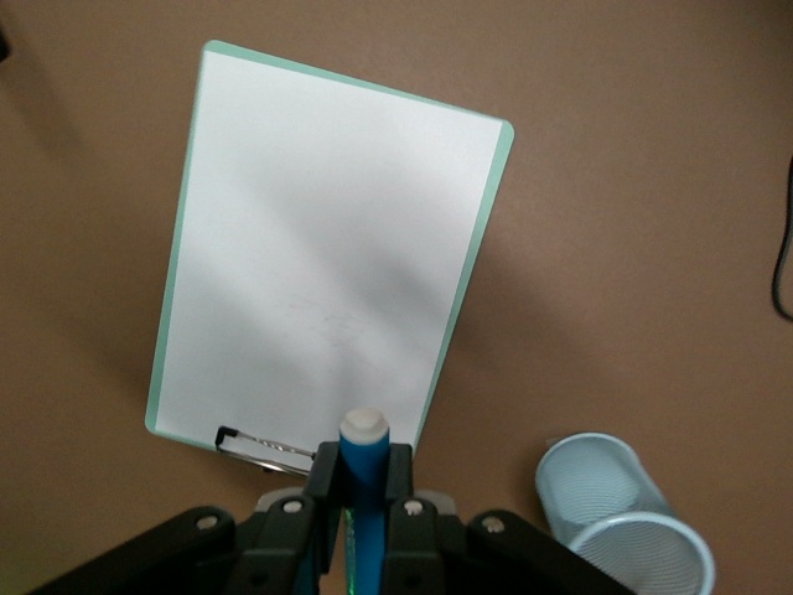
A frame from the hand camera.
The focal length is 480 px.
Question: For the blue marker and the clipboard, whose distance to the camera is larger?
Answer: The clipboard.

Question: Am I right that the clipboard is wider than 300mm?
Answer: Nope.

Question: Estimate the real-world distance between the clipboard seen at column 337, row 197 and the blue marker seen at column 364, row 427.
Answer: 225mm.

